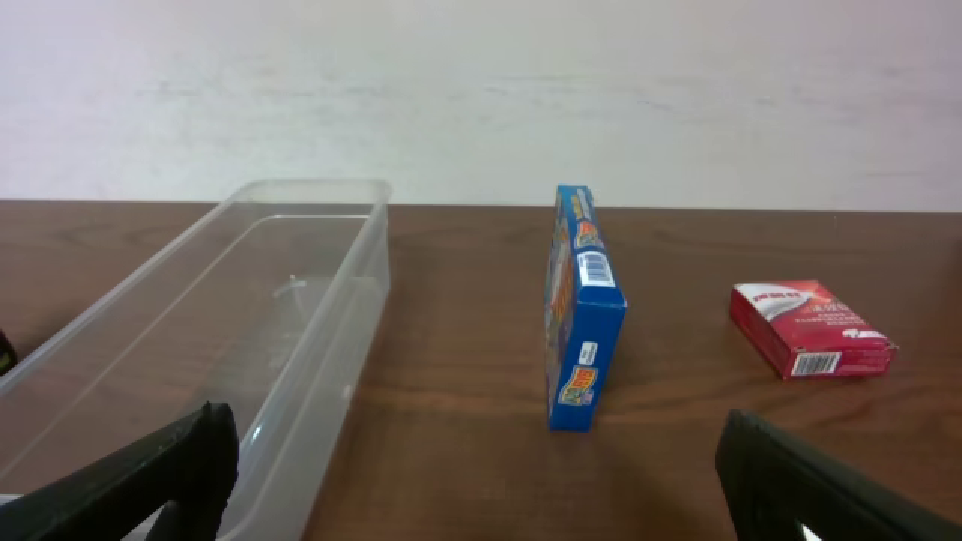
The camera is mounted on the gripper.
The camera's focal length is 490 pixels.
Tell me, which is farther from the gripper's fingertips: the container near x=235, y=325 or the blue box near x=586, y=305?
the container
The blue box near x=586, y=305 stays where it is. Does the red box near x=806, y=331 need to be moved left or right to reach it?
left
